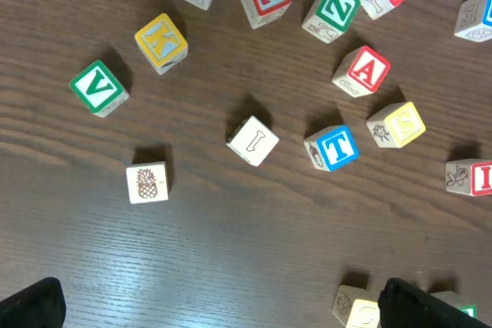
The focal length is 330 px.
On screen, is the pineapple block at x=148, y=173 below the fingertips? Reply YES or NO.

NO

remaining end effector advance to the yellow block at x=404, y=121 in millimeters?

~204 millimetres

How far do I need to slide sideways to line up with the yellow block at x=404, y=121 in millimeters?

159 millimetres right

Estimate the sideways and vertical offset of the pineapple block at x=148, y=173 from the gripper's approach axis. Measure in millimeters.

55 millimetres left and 36 millimetres down

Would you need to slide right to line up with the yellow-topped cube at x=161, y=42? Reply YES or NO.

NO

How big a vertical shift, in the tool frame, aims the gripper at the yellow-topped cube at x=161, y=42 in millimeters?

58 millimetres up

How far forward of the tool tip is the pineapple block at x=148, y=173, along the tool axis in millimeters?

~165 millimetres

